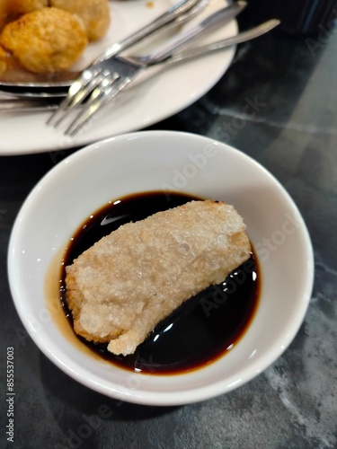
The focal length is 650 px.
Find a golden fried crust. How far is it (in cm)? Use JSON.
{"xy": [152, 271], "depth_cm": 22.4}
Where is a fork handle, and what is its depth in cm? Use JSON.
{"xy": [226, 41], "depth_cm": 31.9}
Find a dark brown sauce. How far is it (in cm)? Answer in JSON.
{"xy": [193, 317], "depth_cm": 23.3}
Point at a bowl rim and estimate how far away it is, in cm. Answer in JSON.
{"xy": [153, 394], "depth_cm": 19.3}
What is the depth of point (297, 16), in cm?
35.8
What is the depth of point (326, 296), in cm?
26.3
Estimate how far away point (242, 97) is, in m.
0.339
